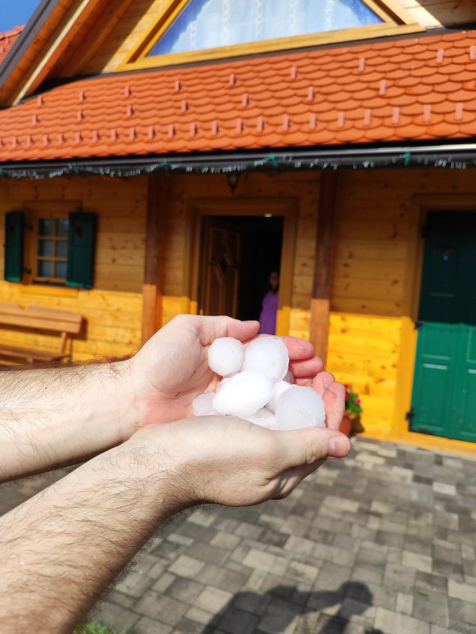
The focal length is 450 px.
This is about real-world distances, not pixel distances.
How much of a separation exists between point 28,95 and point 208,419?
778 centimetres

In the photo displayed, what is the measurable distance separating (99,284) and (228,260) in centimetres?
225

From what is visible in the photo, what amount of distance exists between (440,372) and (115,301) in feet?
16.0

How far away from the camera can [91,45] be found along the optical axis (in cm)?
716

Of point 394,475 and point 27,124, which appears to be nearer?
point 394,475

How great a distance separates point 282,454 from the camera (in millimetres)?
1313

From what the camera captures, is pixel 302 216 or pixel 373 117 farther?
pixel 302 216

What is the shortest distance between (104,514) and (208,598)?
1.98 m

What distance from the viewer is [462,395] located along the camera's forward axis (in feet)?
18.1

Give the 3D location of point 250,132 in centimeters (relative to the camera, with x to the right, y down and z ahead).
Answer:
(14, -209, 504)

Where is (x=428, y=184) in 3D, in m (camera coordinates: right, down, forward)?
(2.31, -1.60, 5.40)

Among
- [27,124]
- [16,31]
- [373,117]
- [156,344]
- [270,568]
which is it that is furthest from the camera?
[16,31]

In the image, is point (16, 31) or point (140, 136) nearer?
point (140, 136)

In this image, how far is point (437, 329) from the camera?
554 centimetres

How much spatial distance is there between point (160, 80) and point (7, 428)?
234 inches

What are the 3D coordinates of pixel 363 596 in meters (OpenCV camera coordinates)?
(0.79, 1.76, 2.81)

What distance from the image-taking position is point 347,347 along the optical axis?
19.2 feet

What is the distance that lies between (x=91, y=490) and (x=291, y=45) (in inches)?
252

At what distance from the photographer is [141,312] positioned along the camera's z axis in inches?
276

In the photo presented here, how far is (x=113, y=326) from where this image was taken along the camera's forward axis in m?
7.23

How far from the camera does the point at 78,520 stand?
45.1 inches

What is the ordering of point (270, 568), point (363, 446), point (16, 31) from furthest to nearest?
point (16, 31), point (363, 446), point (270, 568)

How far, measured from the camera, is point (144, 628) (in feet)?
8.12
